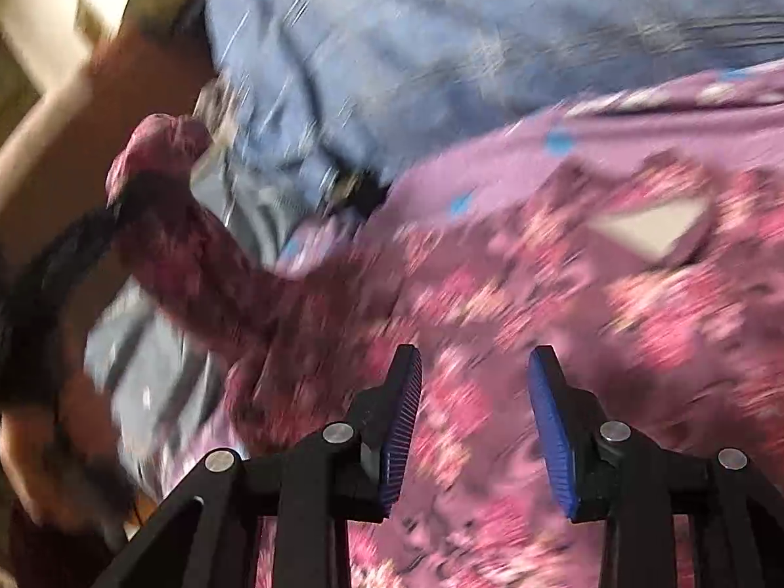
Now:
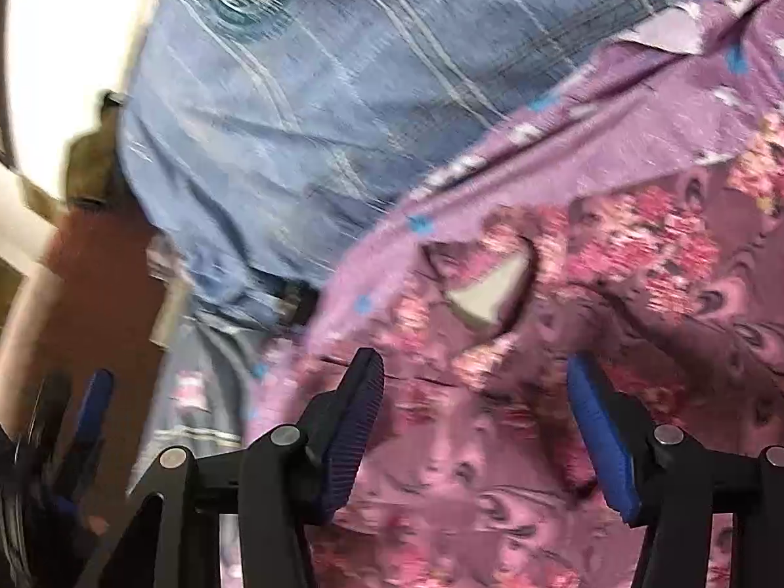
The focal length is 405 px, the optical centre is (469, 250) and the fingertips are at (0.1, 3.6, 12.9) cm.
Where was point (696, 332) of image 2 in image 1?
out of view
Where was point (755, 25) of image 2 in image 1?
out of view
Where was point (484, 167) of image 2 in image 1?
[653, 110]
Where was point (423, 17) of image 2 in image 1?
out of view
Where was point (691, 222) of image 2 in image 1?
out of view
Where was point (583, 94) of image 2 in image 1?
[778, 84]
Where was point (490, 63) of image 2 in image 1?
[691, 16]
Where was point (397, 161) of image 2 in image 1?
[551, 70]
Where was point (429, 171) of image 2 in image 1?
[584, 93]
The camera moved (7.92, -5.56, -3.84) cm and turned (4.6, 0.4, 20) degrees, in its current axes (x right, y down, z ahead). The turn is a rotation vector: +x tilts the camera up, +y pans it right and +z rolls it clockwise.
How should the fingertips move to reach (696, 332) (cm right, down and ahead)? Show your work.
Match in image 1: out of view, so can't triangulate
Depth by eye ≈ 13.9 cm
Right of the camera ≈ 8.9 cm
Down from the camera ≈ 3.2 cm
From the fingertips = (right, down, depth) - fingertips = (8.9, 3.2, 13.9) - (0.1, 3.6, 12.9) = (8.8, -0.4, 1.0) cm
Is that point where the fingertips would close? no
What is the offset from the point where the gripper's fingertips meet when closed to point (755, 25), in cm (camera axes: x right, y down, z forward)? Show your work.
Match in image 1: out of view, so can't triangulate
Depth by eye ≈ 15.7 cm
Right of the camera ≈ 16.0 cm
Down from the camera ≈ -12.6 cm
From the fingertips = (right, down, depth) - fingertips = (16.0, -12.6, 15.7) - (0.1, 3.6, 12.9) = (15.9, -16.2, 2.8) cm
Is that point where the fingertips would close? no
